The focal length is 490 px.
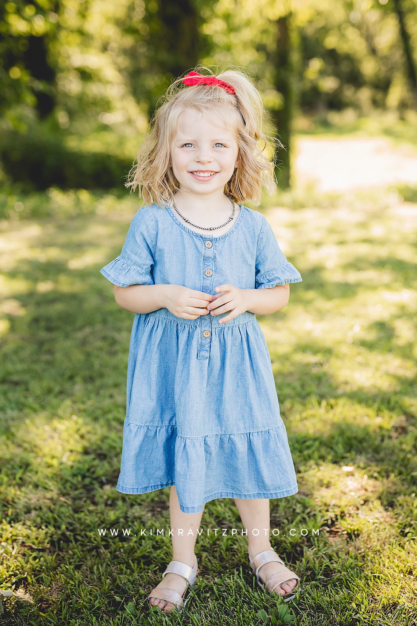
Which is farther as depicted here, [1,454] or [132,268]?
[1,454]

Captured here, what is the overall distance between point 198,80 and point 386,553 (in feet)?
5.99

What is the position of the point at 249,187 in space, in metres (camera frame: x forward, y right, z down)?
(1.79, 0.15, -0.46)

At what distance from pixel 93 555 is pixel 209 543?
1.54 feet

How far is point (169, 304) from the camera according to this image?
1547mm

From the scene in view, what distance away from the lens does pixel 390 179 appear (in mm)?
10820

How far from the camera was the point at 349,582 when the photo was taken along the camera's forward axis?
68.9 inches

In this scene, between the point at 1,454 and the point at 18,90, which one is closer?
the point at 1,454

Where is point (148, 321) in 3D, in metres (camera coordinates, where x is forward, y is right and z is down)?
(1.67, -0.21, 0.03)

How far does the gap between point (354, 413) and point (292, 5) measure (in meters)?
6.91

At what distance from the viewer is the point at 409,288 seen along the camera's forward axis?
459 centimetres

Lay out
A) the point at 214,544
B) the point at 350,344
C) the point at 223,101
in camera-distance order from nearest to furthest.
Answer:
the point at 223,101 < the point at 214,544 < the point at 350,344

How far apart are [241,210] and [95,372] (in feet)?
6.76

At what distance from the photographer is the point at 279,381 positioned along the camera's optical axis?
124 inches

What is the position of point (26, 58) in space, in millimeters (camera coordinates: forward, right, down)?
(12984, -4843, -6745)

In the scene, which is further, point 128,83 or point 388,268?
point 128,83

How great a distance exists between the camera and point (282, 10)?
7383 millimetres

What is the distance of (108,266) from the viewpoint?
163 cm

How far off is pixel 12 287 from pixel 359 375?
359 cm

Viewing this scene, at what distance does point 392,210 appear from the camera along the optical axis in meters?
7.84

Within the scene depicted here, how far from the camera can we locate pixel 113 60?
17.1 metres

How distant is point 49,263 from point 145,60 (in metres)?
5.37

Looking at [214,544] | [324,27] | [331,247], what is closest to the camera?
[214,544]
